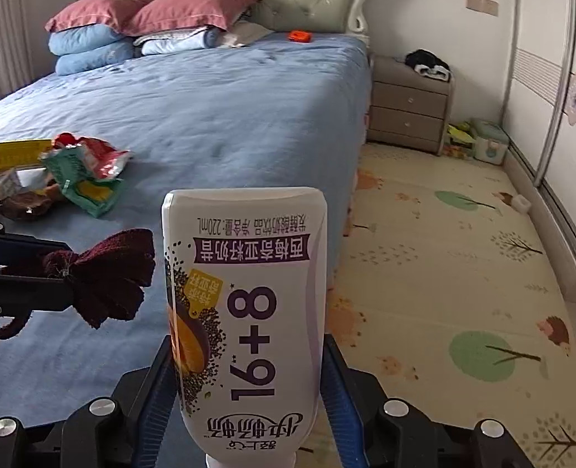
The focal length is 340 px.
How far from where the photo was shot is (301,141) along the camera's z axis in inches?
19.55

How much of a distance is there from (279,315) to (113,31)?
191.7 cm

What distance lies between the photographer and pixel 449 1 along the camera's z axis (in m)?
1.438

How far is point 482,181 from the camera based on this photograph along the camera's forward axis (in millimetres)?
1489

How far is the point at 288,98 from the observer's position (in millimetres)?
641

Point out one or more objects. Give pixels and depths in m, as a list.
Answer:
- white yogurt-drink bottle [247, 273]: 0.092 m
- blue bed [220, 119]: 0.552 m
- patterned play mat [441, 273]: 0.989 m
- strap [114, 273]: 0.151 m

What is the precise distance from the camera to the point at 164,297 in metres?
0.244

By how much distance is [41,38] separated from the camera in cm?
176.6

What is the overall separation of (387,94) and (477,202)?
2.253 ft

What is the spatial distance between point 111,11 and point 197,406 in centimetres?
197.0

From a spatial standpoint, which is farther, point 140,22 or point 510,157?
point 510,157

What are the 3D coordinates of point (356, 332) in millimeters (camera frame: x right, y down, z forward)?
(176, 244, 824)

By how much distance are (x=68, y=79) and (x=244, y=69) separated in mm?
1103

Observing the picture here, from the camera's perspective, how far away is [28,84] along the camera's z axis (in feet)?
5.832

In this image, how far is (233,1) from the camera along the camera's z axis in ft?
4.563

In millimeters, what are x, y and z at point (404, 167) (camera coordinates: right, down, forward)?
(555, -314, 1531)

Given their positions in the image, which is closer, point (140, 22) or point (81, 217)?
point (81, 217)
